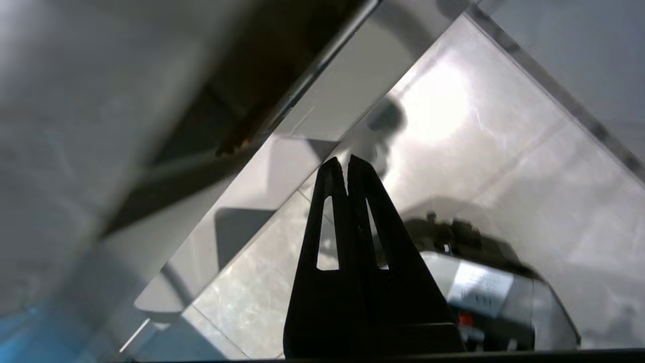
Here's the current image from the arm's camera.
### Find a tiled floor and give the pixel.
(453,126)

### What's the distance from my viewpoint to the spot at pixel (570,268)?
Estimated at 85.0cm.

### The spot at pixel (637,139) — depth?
Maybe 57.8cm.

